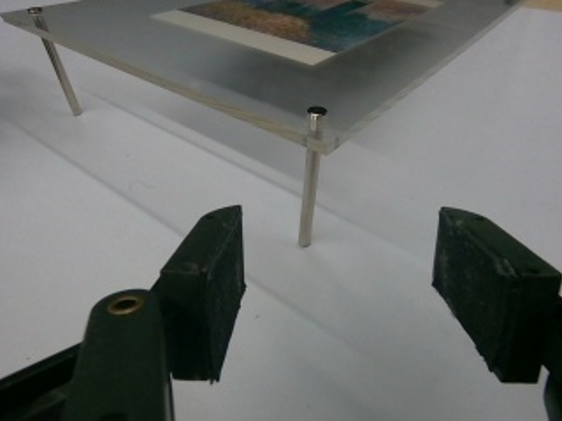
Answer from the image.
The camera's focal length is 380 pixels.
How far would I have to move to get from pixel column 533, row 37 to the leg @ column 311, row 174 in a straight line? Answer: Approx. 10.3 in.
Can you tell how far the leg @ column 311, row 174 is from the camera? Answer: Approx. 6.4 in.
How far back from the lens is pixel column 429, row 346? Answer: Approx. 5.8 in.
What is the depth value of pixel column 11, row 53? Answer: Approx. 15.0 in.
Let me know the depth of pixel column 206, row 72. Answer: Approx. 7.3 in.
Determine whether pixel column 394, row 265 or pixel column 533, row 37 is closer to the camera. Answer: Pixel column 394, row 265.
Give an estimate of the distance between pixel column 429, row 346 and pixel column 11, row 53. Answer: Approx. 17.4 in.
